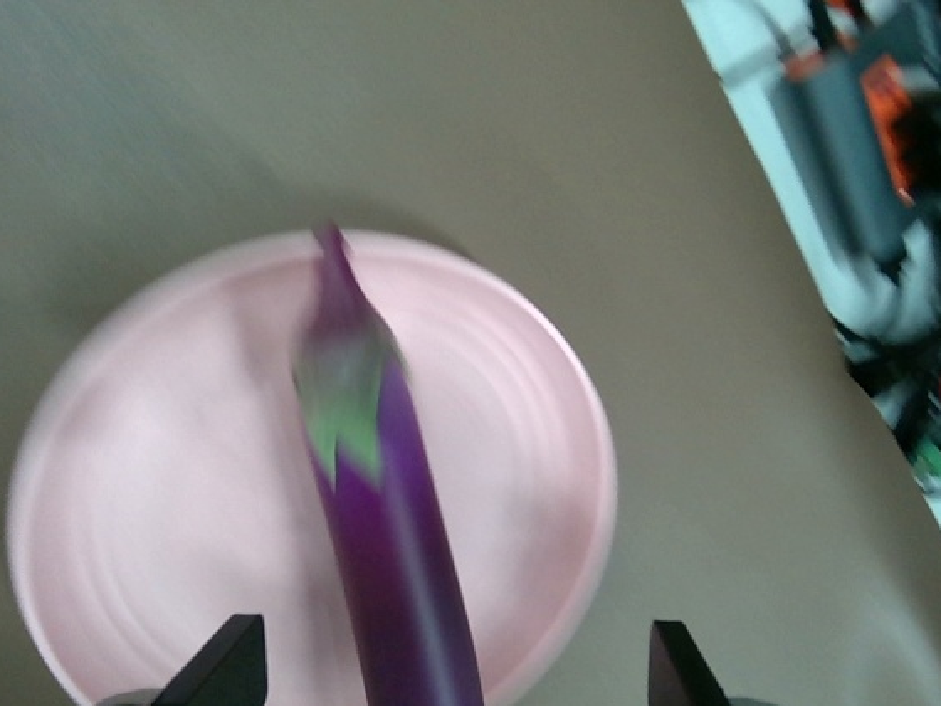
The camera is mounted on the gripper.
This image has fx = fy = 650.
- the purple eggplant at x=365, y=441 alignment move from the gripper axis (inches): 1.1 to the left; 2.0 up
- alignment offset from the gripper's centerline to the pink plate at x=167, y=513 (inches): 3.9 to the left; 0.9 up
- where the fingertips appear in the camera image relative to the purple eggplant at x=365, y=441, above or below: below
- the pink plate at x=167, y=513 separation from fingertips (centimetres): 11.5
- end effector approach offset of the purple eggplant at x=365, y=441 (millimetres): 29
